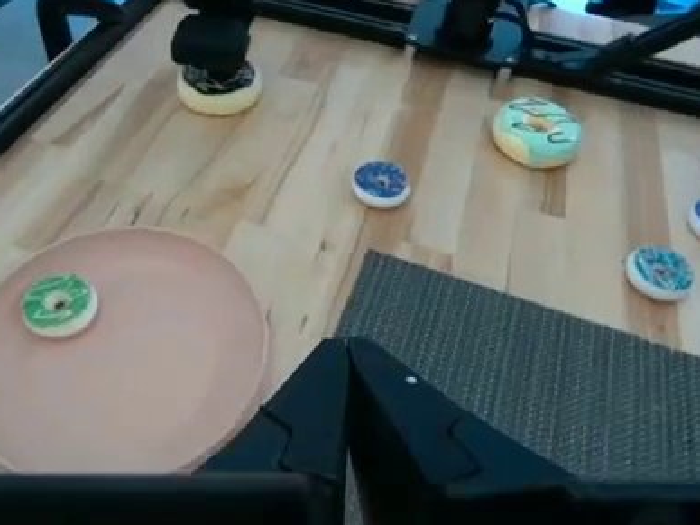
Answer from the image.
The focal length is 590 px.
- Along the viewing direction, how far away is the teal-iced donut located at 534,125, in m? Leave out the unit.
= 0.548
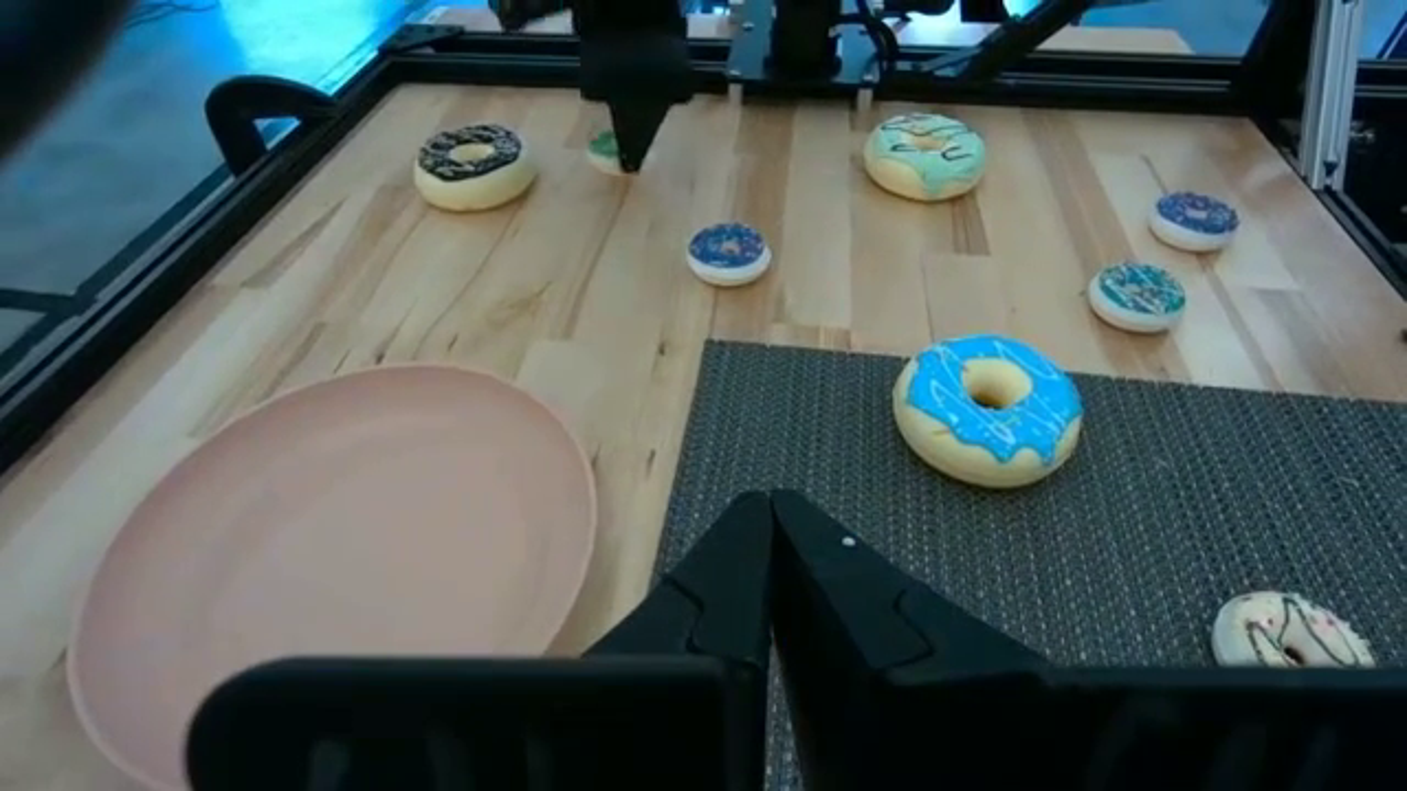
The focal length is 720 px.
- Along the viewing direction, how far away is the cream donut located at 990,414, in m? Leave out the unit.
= 0.312
